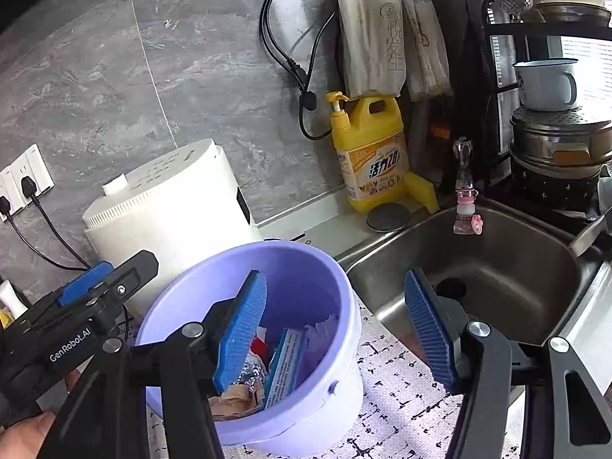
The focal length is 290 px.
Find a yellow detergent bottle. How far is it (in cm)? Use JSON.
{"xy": [369, 140], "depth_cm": 52.1}
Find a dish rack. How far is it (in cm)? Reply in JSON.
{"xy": [528, 33], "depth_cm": 34.5}
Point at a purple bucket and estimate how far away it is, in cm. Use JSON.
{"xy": [309, 288], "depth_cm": 27.6}
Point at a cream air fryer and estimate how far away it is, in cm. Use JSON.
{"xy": [179, 207], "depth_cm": 26.2}
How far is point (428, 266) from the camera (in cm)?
55.7
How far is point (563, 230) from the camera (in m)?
0.374
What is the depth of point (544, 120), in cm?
38.1
